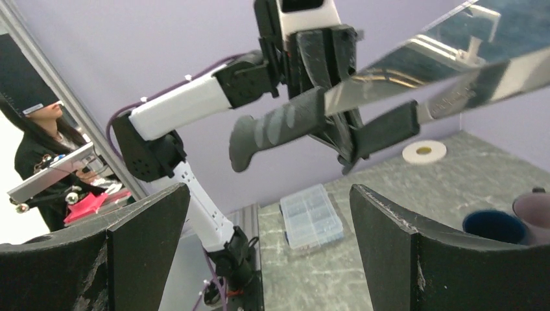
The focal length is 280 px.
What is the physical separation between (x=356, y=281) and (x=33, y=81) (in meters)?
1.075

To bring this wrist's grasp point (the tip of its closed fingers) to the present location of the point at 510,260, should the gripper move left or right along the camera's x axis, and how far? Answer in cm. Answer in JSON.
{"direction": "right", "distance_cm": 4.4}

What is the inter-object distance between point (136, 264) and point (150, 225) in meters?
0.015

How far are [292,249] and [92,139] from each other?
1.987 feet

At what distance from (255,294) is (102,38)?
70.2 cm

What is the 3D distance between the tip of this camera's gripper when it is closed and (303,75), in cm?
15.3

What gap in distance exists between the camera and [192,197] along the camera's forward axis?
21.14 inches

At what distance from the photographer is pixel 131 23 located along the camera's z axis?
66.5 centimetres

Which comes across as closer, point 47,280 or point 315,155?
point 47,280

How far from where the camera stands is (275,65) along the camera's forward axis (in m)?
0.362

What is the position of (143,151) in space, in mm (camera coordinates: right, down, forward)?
(-227, -4, 466)

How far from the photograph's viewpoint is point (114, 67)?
2.308ft

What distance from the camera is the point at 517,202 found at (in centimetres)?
50.4

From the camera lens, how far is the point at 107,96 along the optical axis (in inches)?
28.82

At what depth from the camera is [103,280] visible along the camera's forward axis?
0.081 meters

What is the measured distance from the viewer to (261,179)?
906mm

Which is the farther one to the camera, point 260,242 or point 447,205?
point 260,242

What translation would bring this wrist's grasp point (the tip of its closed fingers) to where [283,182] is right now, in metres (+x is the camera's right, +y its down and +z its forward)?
(0.015, 0.073, 0.769)

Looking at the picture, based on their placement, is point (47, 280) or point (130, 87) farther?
point (130, 87)

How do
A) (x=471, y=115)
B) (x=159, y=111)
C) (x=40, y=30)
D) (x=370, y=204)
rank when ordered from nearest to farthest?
(x=370, y=204), (x=159, y=111), (x=40, y=30), (x=471, y=115)

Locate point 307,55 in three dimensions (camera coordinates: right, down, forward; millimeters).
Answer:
(24, -90, 255)

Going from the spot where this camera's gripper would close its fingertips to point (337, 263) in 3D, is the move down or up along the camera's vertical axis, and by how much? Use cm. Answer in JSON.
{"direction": "down", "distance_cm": 22.7}

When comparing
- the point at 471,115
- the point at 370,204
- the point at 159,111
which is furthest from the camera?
the point at 471,115

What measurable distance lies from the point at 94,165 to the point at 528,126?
4.313ft

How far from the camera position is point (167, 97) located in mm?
420

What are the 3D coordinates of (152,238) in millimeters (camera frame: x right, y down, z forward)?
(-51, 34, 112)

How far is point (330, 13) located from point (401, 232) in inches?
9.41
